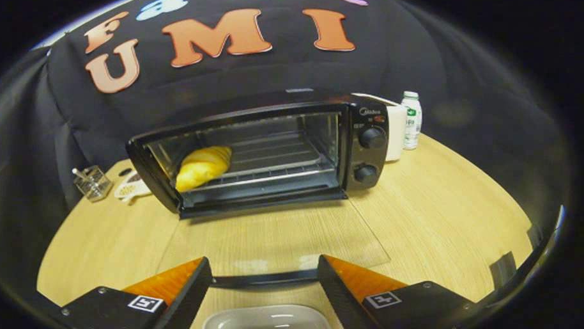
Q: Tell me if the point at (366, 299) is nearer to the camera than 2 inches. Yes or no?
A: no
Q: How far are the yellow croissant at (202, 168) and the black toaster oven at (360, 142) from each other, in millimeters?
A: 234 millimeters
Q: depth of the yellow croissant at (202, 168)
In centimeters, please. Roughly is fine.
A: 29 centimeters
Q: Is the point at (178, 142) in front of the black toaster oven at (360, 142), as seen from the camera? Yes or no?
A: no
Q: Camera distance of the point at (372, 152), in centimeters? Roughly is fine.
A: 29 centimeters
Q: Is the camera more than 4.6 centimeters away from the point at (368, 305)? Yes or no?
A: yes
